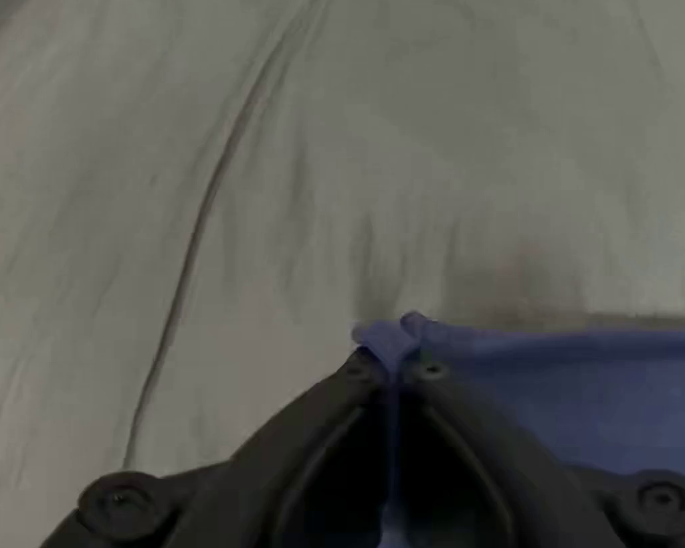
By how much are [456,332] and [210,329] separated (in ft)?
0.330

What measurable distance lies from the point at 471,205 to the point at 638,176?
0.110 meters

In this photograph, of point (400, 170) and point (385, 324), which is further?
point (400, 170)

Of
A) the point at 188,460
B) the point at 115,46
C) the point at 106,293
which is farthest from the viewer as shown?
the point at 115,46

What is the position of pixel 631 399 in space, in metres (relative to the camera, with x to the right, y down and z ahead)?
(0.133, 0.068, 0.143)

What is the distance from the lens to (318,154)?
0.179 metres

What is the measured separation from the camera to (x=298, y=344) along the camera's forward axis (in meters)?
0.152

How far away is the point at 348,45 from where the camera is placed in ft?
0.665

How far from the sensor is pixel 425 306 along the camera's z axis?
154mm

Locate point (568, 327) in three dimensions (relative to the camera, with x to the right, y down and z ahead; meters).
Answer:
(0.096, 0.027, 0.147)

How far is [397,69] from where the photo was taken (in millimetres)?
195

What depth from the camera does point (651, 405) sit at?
141 mm

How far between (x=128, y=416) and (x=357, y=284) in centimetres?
11.6

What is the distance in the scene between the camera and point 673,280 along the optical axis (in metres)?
0.149

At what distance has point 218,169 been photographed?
179mm

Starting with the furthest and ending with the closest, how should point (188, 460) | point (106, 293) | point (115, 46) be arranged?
point (115, 46)
point (106, 293)
point (188, 460)

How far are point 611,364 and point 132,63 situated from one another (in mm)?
335

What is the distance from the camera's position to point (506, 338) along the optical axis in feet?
0.486

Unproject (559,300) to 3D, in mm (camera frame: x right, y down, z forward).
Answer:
(95, 15, 151)

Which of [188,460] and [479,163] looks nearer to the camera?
[188,460]

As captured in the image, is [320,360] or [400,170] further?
[400,170]

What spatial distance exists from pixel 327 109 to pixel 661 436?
24.6 cm

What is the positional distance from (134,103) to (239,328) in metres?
0.155
